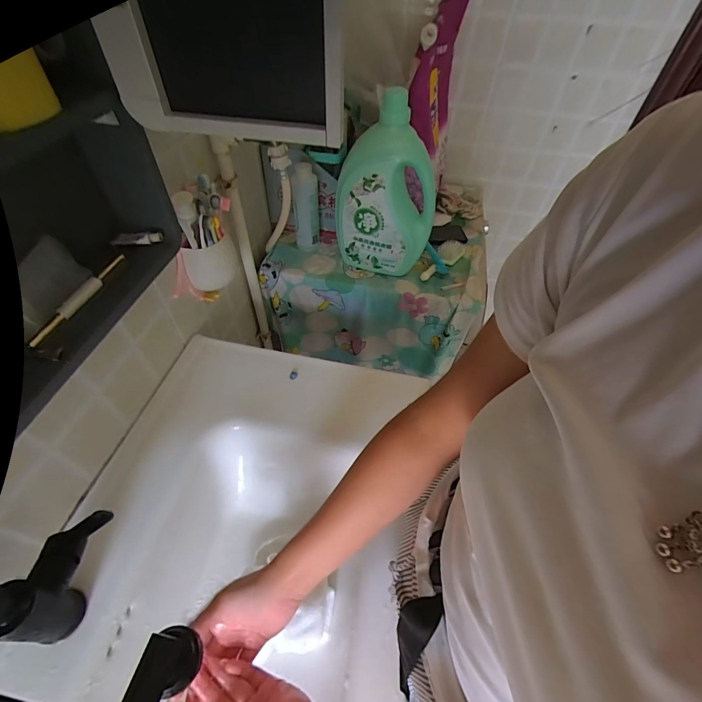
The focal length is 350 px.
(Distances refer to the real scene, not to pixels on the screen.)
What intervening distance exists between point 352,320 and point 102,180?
0.613 metres

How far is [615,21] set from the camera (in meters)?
0.845

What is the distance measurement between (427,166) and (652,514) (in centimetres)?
76.3

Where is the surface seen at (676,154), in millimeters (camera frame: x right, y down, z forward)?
(140, -85, 153)

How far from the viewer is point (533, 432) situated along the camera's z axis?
185mm

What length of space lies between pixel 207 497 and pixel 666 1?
4.705 feet

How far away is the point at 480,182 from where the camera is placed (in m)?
1.161

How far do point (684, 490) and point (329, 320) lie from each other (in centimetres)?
85.4

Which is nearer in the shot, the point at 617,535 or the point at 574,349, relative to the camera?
the point at 617,535

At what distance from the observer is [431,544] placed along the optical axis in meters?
0.338

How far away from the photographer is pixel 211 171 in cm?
69.4

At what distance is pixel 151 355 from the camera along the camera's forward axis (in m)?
0.596

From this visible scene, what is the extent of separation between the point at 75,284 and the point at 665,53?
1.366m

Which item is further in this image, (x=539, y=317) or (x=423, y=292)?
(x=423, y=292)

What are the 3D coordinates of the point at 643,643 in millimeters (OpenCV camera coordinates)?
(97, 97, 118)

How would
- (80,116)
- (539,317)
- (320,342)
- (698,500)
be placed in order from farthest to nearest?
1. (320,342)
2. (80,116)
3. (539,317)
4. (698,500)

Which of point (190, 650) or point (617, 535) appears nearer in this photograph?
point (617, 535)

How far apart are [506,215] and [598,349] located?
125.0cm

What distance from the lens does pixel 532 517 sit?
6.70 inches

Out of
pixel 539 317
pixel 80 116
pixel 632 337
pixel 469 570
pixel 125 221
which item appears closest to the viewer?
pixel 632 337

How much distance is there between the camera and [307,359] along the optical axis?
2.232ft

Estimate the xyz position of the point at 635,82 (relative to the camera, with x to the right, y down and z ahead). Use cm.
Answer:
(74.4, -70.2, 92.8)

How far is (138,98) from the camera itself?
0.345 m
